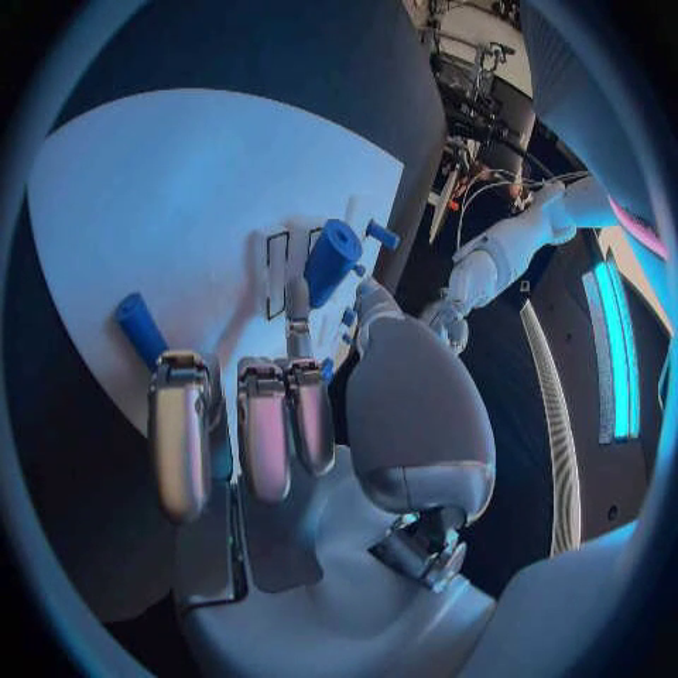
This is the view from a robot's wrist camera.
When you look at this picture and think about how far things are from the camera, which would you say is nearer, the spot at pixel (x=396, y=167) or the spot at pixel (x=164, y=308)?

The spot at pixel (x=164, y=308).

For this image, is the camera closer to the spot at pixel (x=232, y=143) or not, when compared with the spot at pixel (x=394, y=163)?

Yes.

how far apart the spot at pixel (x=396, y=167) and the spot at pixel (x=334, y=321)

218 millimeters.

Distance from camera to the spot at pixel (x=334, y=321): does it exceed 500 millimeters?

No.

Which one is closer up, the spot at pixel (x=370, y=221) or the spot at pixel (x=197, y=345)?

The spot at pixel (x=197, y=345).

